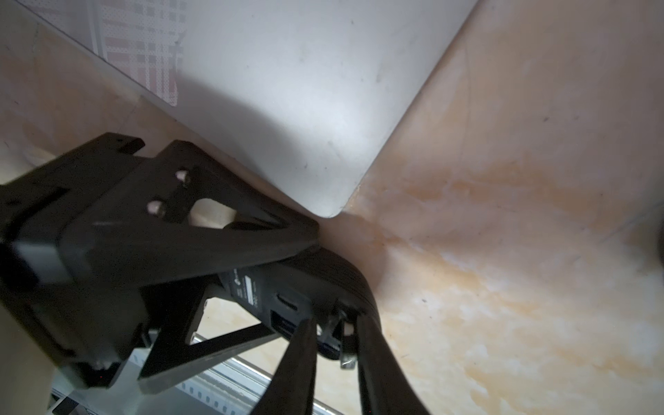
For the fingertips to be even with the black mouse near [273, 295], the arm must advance 2 centimeters.
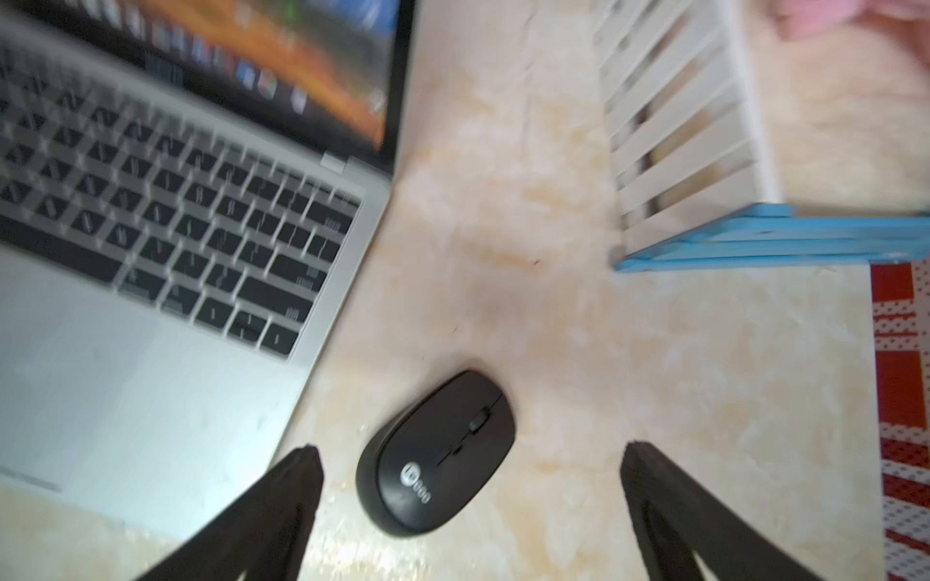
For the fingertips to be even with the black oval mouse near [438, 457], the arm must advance 6 centimeters.
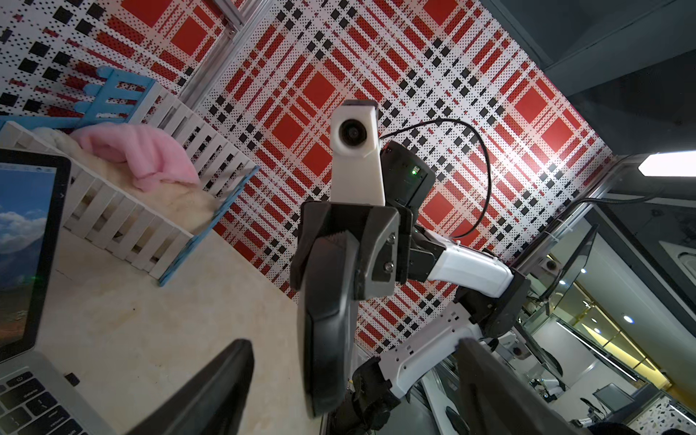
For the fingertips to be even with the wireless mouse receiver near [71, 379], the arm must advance 10 centimeters.
